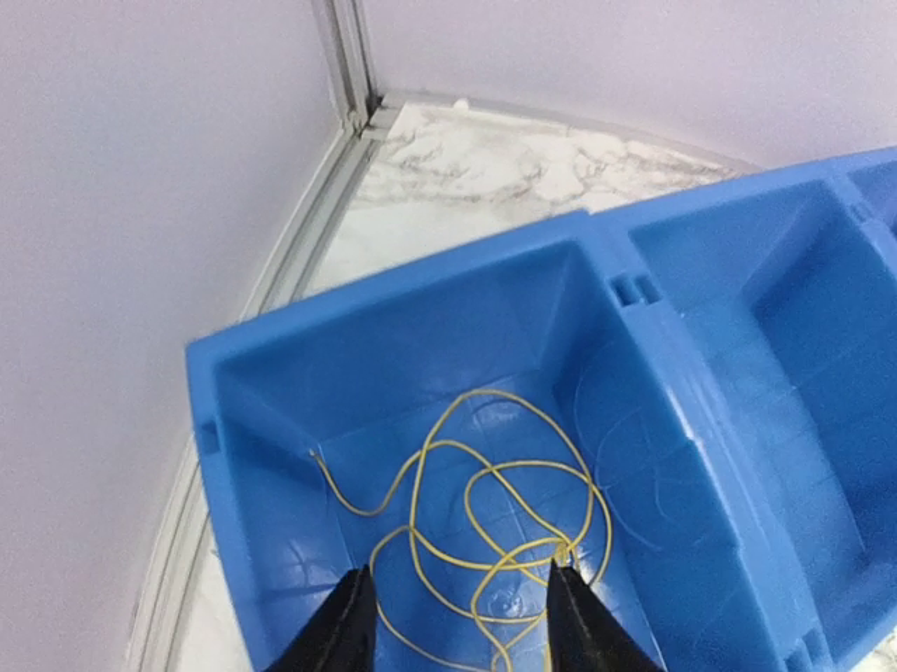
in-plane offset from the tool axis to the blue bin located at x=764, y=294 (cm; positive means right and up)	[19.0, 1.1]
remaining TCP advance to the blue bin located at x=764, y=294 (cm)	18.0
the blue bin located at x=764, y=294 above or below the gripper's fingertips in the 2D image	above
